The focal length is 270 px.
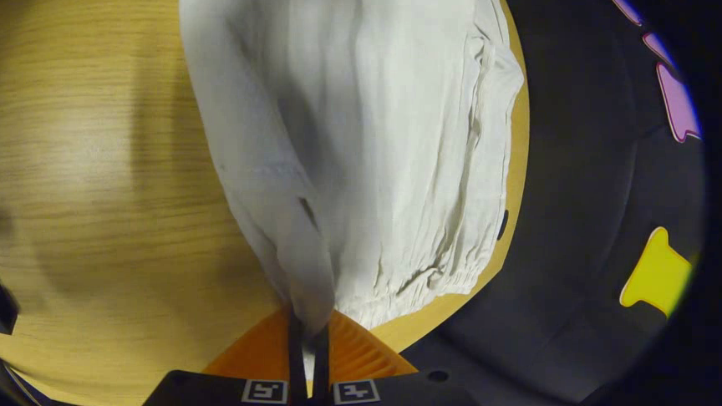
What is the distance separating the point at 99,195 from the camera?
6.0 cm

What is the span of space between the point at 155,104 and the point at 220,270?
0.08m

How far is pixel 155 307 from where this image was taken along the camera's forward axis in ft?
0.27

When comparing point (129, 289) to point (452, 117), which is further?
point (452, 117)

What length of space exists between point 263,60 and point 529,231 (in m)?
0.58

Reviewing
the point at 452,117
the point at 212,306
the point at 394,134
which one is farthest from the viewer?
the point at 452,117

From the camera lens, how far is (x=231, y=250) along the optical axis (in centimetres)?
10.5

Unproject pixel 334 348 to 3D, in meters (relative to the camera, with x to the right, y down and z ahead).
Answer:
(-0.007, 0.066, 0.091)

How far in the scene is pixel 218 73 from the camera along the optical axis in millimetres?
75

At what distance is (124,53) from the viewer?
0.05 meters

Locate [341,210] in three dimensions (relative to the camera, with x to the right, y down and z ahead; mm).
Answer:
(-10, 5, 138)

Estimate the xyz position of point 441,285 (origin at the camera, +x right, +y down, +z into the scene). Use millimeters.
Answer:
(79, 87, 235)

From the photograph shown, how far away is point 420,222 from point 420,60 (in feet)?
0.41

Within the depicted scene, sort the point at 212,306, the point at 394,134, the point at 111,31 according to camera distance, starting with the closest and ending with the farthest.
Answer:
the point at 111,31
the point at 212,306
the point at 394,134

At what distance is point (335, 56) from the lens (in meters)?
0.11

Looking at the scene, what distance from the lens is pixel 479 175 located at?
9.63 inches

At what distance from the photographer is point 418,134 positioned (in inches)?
6.50

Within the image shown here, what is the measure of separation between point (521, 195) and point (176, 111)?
586 mm

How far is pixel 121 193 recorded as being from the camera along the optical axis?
0.218 feet

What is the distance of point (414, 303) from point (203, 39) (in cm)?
24.7

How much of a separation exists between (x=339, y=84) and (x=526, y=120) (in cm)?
48.3

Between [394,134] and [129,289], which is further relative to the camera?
[394,134]

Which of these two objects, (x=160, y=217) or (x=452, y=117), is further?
(x=452, y=117)
